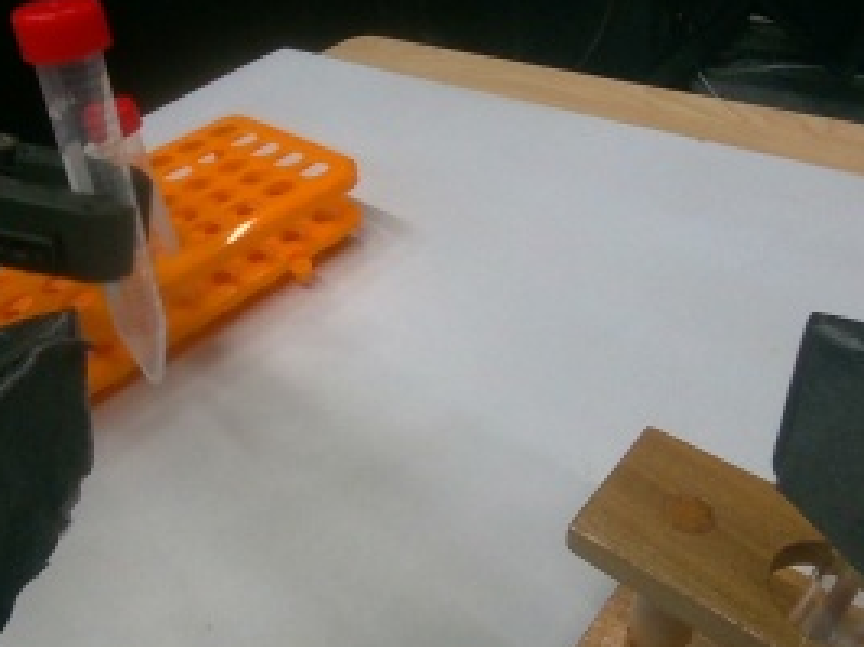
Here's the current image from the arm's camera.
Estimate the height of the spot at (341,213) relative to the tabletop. 2.0 cm
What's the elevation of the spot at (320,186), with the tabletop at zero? 4.6 cm
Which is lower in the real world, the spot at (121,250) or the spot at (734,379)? the spot at (734,379)
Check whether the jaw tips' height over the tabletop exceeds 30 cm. nope
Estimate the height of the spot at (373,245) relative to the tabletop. 0.0 cm
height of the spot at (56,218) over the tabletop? 13.5 cm
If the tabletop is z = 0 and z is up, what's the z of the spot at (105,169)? 14.1 cm
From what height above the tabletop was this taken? 22.1 cm
